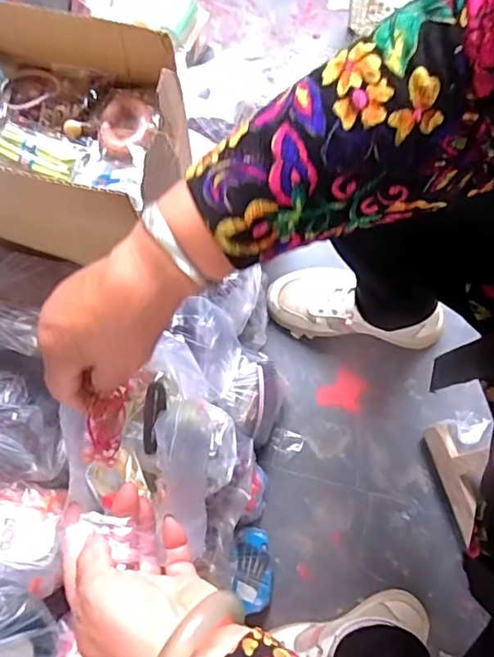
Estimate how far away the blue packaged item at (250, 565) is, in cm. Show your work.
Endpoints: (256, 527), (250, 615)
Actual size: about 11.1 cm
Size in the image = sqrt((256 - 250)^2 + (615 - 527)^2) = 88 px
Focal length: about 550 px
Distance = focal length * actual size / size in the image = 550 * 11.1 / 88 = 69.4 cm
